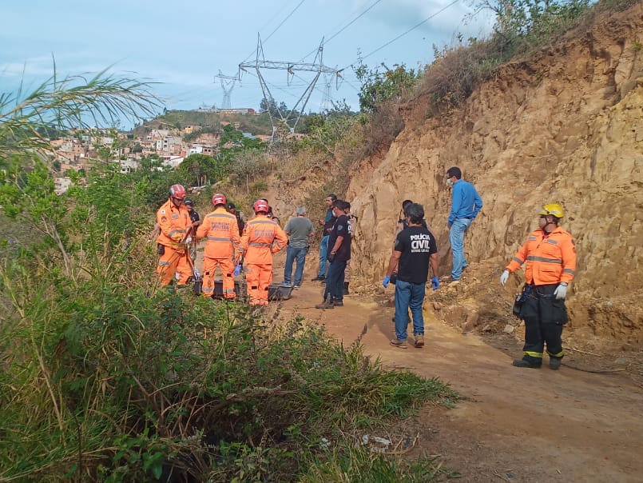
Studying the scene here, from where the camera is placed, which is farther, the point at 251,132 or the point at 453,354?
the point at 251,132

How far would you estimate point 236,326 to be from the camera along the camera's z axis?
4899 mm

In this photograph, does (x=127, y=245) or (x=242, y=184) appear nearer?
(x=127, y=245)

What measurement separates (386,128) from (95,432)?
15.1 metres

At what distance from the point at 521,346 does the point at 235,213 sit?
685 cm

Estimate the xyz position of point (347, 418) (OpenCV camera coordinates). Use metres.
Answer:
(0.19, 1.38, 5.02)

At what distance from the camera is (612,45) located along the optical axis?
39.5 ft

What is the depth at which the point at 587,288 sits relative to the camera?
8.91 meters

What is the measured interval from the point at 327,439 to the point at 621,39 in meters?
10.2

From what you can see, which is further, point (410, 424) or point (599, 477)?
point (410, 424)

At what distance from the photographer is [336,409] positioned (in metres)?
5.09

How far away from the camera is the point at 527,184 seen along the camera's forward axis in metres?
12.0

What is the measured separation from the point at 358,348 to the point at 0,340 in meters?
3.27

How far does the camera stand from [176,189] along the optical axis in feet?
29.5

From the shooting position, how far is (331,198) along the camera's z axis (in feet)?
40.5

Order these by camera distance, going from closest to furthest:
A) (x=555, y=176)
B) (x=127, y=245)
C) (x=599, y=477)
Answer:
(x=599, y=477) < (x=127, y=245) < (x=555, y=176)

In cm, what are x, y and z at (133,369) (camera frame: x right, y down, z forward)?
(-127, 86, 422)

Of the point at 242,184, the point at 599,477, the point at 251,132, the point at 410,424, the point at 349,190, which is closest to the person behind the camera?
the point at 599,477

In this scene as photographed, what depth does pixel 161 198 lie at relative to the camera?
29895 millimetres

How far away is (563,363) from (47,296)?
594 centimetres

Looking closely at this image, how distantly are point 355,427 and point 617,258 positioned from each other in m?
5.65

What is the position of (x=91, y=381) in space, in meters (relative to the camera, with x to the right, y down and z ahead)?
(-1.57, 0.95, 4.23)

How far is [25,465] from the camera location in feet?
12.0
